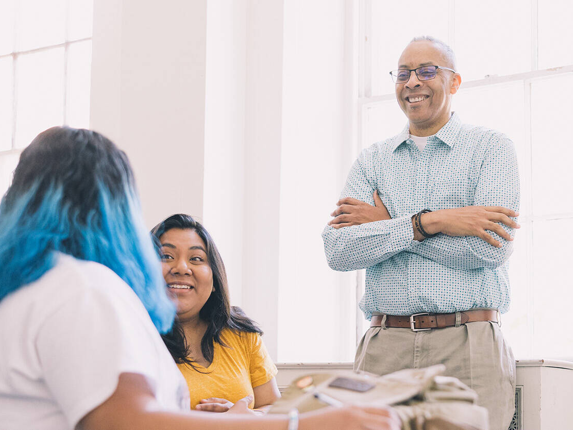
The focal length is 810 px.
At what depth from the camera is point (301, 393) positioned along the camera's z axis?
1161 mm

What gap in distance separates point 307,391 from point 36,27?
434cm

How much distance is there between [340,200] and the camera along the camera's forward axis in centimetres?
268

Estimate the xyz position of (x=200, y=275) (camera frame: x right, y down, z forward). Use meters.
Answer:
(-0.25, 0.18, 2.37)

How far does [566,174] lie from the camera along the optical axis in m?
3.32

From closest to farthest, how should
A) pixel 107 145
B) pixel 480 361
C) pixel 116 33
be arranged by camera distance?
1. pixel 107 145
2. pixel 480 361
3. pixel 116 33

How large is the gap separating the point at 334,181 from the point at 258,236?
1.60 feet

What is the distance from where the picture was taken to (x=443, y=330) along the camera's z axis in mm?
2397

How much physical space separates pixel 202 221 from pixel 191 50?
809mm

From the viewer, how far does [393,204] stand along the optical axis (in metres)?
2.60

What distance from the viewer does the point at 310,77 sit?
3.87 meters

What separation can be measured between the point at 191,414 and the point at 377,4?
322 centimetres

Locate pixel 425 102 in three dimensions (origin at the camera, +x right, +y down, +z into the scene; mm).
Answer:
(459, -371, 2634)

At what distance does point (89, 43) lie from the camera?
15.5 ft

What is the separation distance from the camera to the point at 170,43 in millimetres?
3800

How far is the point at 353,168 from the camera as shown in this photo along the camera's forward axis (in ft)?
9.14

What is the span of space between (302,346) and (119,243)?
2516 millimetres

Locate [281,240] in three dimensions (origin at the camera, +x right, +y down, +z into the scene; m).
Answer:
(-0.02, 0.11, 3.67)

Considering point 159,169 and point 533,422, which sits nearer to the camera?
point 533,422

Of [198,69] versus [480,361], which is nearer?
[480,361]

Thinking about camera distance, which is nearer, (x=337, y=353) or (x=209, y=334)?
(x=209, y=334)

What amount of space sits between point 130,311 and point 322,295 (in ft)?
8.95

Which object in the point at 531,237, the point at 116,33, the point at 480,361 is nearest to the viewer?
the point at 480,361
